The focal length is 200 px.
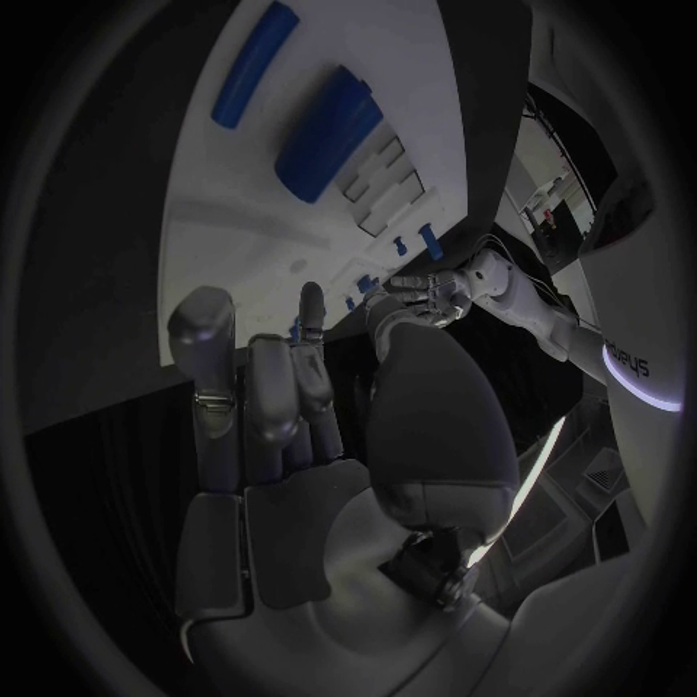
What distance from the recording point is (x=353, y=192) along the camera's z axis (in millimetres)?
137

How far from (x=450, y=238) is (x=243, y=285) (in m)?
0.400

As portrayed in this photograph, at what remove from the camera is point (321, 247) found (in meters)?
0.193

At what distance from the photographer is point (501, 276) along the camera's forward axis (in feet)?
1.127

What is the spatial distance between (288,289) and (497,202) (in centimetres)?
43.8

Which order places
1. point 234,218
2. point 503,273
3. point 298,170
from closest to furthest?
1. point 298,170
2. point 234,218
3. point 503,273

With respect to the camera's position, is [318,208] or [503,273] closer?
[318,208]

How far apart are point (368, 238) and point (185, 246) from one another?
193 millimetres

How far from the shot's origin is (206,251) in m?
0.112

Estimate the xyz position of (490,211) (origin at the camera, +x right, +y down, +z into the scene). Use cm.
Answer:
(31.8, -23.8, 31.3)

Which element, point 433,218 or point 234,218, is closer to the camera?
point 234,218

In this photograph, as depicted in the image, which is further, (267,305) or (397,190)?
(267,305)

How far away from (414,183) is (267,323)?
9.41 inches

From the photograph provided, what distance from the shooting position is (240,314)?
0.669 feet

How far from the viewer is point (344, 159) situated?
8.7cm

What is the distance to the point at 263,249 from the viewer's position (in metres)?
0.145

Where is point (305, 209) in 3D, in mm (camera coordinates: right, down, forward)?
(-30, -91, 143)

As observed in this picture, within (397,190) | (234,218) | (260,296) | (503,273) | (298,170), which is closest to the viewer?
(298,170)

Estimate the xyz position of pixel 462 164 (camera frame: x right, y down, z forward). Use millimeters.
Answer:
(138, -171, 164)

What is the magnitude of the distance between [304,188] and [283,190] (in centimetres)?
3.6

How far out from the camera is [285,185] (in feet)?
0.306

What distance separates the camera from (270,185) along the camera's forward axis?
109 mm

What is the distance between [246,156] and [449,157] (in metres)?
0.192
